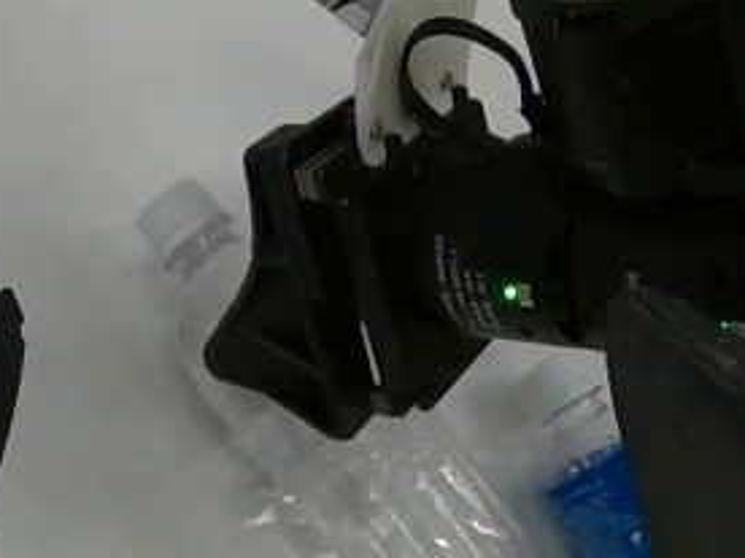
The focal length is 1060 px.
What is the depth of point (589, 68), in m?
0.231
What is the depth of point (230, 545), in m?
0.399
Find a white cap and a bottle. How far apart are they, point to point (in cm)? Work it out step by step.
White cap: pixel (182, 208), depth ≈ 43.6 cm
Bottle: pixel (398, 540), depth ≈ 42.8 cm
Difference in the image plane ≈ 16.1 cm
Depth difference = 43.6 - 42.8 = 0.8 cm
Total distance = sqrt(difference in the image plane^2 + depth difference^2) = sqrt(16.1^2 + 0.8^2) = 16.1 cm
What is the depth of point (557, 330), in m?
0.286
